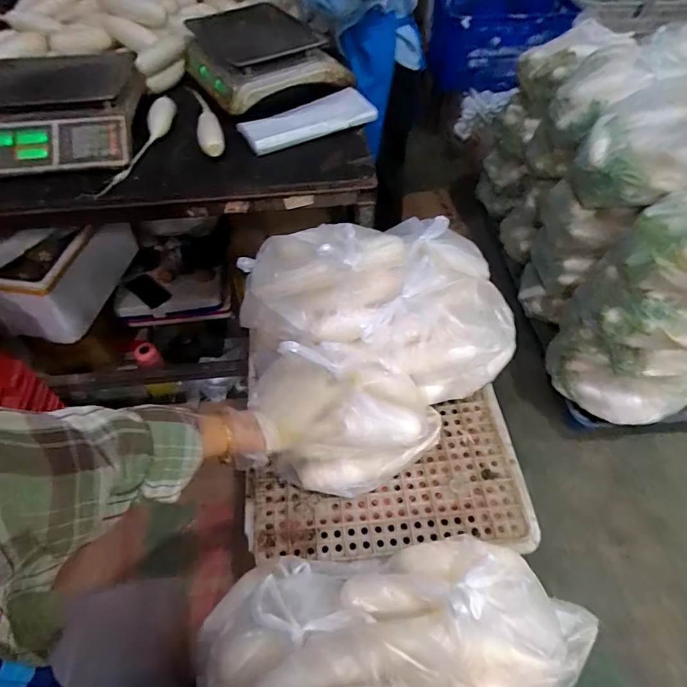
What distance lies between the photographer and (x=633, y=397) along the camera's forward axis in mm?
1238

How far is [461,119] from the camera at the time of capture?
199.4cm

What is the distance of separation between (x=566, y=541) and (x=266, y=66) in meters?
1.393

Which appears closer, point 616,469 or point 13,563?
point 13,563

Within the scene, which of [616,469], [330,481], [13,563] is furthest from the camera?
[616,469]

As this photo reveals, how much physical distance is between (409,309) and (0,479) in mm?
599

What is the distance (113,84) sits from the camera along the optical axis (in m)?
0.869

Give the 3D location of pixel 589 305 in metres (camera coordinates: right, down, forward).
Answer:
(0.647, -0.099, 1.211)

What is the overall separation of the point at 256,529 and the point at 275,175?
668 mm

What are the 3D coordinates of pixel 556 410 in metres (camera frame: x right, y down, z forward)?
(0.688, 0.217, 1.490)

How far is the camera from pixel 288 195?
87.6cm

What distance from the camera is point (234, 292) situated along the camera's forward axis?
1.438 metres

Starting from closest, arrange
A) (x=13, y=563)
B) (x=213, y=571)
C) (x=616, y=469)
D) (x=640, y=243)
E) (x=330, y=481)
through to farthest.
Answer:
(x=13, y=563), (x=330, y=481), (x=640, y=243), (x=213, y=571), (x=616, y=469)

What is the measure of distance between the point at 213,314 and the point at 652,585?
1.487m

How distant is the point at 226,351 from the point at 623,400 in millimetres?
1188

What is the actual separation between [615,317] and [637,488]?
0.652 meters

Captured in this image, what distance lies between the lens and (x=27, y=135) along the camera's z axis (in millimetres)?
785

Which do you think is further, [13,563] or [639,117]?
[639,117]

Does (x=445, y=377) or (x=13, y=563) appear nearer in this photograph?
(x=13, y=563)

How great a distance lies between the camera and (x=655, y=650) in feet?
3.902

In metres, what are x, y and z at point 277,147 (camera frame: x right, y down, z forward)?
(-0.133, -0.393, 0.926)

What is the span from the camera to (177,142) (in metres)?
0.895

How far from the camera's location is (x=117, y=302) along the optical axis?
134.5cm
